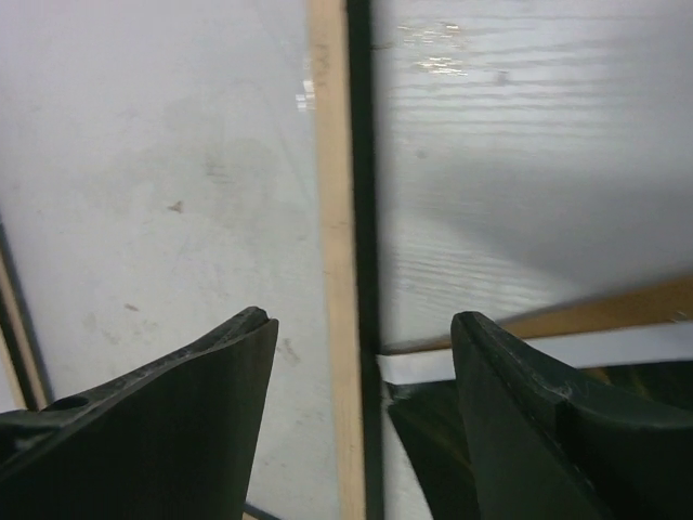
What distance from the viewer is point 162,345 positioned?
0.303 metres

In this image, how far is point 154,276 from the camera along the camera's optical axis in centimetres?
28.5

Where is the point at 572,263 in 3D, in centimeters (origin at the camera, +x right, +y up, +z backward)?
(7.9, -0.1, -15.9)

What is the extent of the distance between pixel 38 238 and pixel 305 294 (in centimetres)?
23.1

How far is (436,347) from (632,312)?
0.076 metres

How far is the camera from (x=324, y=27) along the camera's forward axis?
17.4cm

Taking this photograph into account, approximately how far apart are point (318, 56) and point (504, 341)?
12.8cm

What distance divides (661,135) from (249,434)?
0.145 meters

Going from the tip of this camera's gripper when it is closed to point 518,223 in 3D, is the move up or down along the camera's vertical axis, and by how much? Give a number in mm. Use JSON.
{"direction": "up", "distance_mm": 31}

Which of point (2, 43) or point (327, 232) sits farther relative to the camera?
point (2, 43)

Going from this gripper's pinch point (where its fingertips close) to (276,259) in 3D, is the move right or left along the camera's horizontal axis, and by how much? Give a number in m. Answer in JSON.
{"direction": "left", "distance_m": 0.038}

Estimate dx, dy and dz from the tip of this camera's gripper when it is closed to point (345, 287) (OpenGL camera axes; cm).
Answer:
(-0.5, 0.6, -5.4)

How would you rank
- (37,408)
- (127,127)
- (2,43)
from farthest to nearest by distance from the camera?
(37,408), (2,43), (127,127)

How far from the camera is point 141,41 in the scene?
230 mm

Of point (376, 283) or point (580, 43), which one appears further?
point (376, 283)

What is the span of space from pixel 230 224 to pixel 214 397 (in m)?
0.152

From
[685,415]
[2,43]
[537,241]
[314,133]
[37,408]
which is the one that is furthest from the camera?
[37,408]

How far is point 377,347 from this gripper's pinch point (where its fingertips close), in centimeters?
6.9

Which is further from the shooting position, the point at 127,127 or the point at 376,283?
the point at 127,127

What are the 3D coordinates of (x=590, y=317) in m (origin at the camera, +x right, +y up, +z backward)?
(0.086, -0.020, -0.161)

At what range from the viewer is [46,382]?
40.6 cm

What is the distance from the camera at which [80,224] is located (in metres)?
0.308

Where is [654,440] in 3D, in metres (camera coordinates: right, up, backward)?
(0.030, -0.018, -0.044)

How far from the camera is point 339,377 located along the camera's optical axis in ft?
0.744

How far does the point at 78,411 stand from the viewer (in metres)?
0.070

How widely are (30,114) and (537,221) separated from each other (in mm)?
305

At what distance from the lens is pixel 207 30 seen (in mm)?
208
